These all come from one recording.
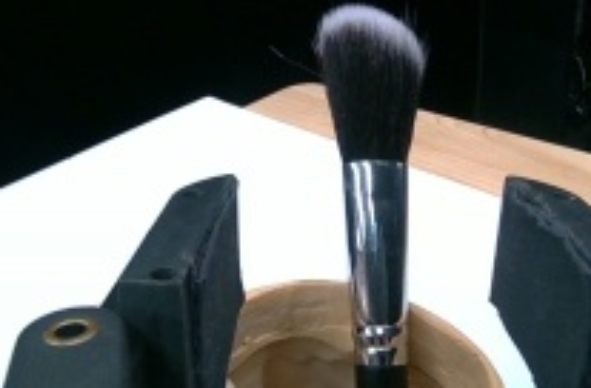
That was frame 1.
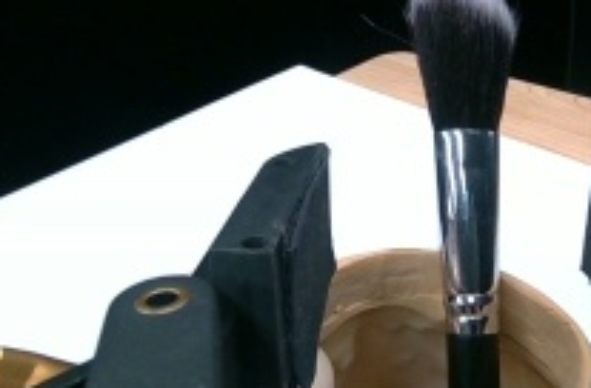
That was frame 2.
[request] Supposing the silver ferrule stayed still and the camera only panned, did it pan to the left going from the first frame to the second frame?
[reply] yes
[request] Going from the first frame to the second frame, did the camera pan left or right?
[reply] left
